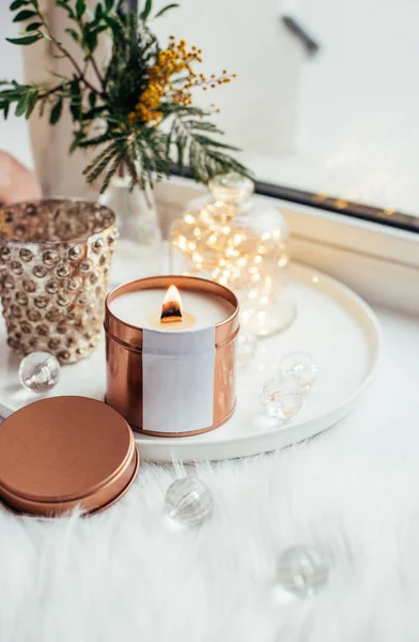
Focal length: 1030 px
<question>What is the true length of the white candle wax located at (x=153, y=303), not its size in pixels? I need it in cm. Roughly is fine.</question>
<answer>7 centimeters</answer>
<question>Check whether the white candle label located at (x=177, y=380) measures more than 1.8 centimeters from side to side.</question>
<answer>yes</answer>
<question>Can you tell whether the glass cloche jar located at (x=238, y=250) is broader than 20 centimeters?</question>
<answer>no</answer>
